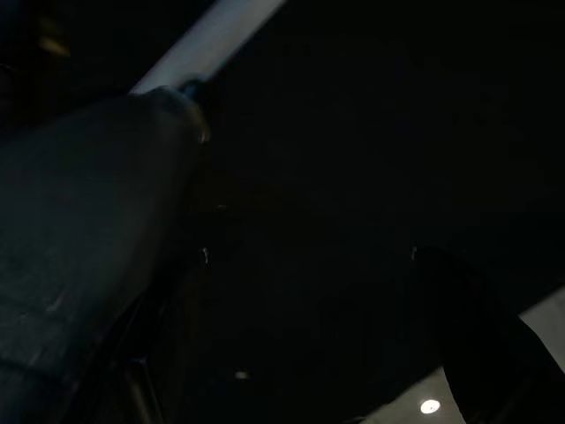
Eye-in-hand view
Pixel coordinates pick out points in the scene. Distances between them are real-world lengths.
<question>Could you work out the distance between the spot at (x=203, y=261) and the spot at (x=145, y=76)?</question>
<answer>The Euclidean distance from the spot at (x=203, y=261) to the spot at (x=145, y=76) measures 0.480m.</answer>
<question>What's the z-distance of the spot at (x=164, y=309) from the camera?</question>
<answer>Looking through the camera, the spot at (x=164, y=309) is about 0.079m away.</answer>
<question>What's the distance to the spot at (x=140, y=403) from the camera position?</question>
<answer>The image puts the spot at (x=140, y=403) at a depth of 0.067m.</answer>
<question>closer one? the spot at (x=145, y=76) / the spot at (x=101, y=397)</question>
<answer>The nearer to the camera, of the spot at (x=145, y=76) and the spot at (x=101, y=397), is the spot at (x=101, y=397).</answer>
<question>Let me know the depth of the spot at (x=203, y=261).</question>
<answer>Looking through the camera, the spot at (x=203, y=261) is about 0.103m away.</answer>
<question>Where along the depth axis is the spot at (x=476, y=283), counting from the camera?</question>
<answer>From where the picture was taken, the spot at (x=476, y=283) is about 0.087m away.</answer>
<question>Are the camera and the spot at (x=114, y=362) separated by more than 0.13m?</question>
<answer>nope</answer>
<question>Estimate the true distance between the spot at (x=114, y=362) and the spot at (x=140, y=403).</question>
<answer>From the spot at (x=114, y=362) to the spot at (x=140, y=403) it is 0.010m.</answer>
